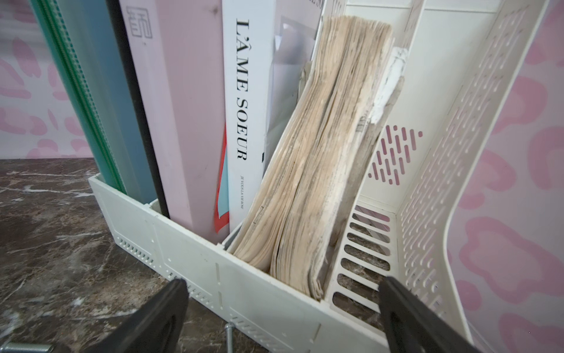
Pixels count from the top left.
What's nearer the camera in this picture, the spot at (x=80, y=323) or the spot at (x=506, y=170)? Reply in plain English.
When the spot at (x=80, y=323) and the spot at (x=506, y=170) are compared by distance to the camera, the closer is the spot at (x=80, y=323).
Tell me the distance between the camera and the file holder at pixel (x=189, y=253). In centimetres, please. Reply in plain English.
The distance from the camera to the file holder at pixel (x=189, y=253) comes out to 16.2 centimetres.
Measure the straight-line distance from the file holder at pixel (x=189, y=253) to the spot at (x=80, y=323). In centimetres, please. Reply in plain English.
The Euclidean distance from the file holder at pixel (x=189, y=253) to the spot at (x=80, y=323) measures 12.0 centimetres.
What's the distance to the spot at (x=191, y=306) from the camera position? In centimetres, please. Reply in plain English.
The depth of the spot at (x=191, y=306) is 19.4 centimetres.
